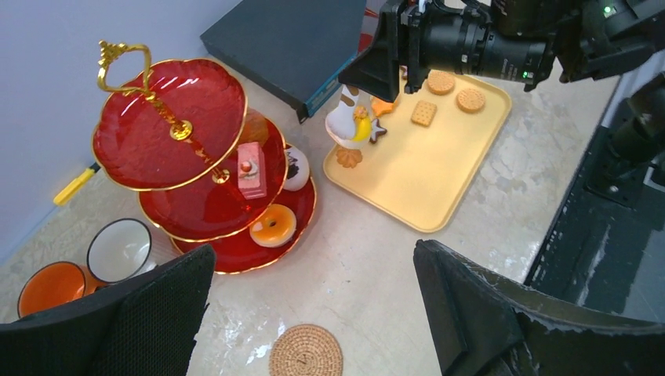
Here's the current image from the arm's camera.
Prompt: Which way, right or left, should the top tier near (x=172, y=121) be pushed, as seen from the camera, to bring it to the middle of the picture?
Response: Right

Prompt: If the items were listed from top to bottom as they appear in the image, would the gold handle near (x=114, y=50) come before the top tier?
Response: Yes

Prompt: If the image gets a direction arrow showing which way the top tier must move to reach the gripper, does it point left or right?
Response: Right

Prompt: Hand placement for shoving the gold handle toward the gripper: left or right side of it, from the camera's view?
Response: Left

